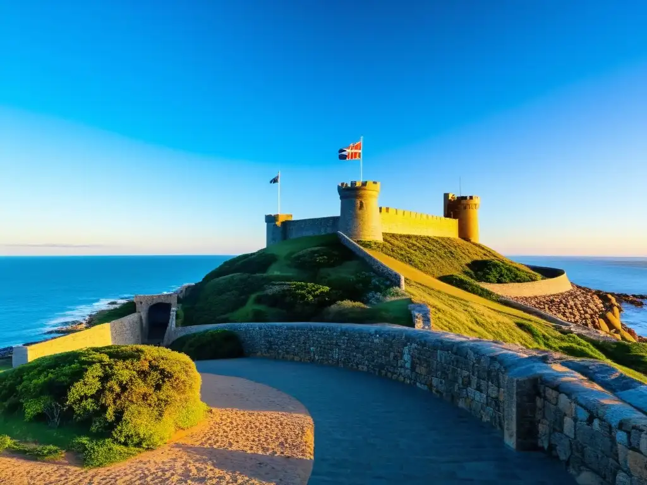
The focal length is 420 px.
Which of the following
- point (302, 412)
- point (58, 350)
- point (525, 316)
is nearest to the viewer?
point (302, 412)

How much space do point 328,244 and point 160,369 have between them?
3691 centimetres

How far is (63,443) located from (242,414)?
3.67 meters

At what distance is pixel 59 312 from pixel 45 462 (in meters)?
77.0

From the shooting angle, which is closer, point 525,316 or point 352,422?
point 352,422

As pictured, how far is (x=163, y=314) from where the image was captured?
43.0 m

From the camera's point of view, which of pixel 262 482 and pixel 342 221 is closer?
pixel 262 482

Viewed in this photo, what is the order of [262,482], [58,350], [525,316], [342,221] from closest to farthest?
[262,482], [58,350], [525,316], [342,221]

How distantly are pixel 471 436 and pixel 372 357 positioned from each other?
19.3 feet

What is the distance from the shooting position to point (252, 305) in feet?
100

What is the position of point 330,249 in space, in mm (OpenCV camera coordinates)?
(669, 669, 42688)

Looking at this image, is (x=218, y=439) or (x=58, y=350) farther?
(x=58, y=350)

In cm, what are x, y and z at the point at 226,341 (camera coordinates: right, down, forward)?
(-485, 498, 2117)

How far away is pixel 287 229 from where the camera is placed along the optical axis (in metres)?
57.4

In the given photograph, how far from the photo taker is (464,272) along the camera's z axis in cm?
5134

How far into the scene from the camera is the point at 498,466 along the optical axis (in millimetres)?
6371

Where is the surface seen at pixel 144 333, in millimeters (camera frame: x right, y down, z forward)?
(-16532, 8426, 39062)

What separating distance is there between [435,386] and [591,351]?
15588mm

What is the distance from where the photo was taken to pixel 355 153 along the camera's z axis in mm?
38719

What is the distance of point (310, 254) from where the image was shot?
137 ft

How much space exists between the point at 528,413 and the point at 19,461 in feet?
26.7

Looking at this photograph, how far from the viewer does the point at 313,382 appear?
515 inches

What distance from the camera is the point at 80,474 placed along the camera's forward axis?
260 inches
